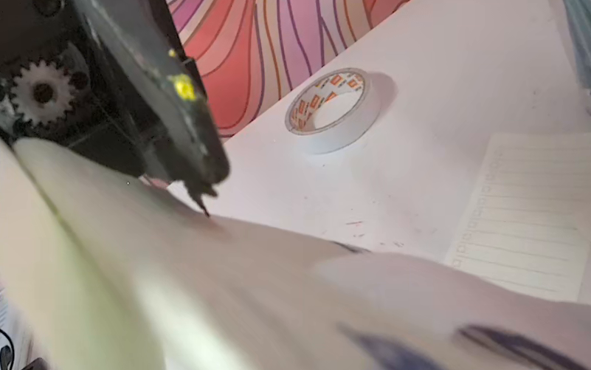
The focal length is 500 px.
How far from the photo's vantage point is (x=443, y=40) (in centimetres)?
52.8

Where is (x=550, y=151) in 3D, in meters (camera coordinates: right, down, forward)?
(0.164, -0.024, 0.386)

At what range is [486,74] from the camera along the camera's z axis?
0.467 meters

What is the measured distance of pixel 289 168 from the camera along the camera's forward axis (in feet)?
1.698

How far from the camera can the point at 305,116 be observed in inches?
21.20

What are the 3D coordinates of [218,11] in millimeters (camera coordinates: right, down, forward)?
(-100, -205, 607)

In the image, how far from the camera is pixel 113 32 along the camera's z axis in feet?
0.359

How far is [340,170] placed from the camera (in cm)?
47.6

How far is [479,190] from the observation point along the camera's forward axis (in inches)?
15.43

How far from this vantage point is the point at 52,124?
0.140 metres

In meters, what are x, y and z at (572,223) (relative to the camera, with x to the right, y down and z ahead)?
(0.157, 0.019, 0.346)

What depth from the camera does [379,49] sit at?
1.888ft
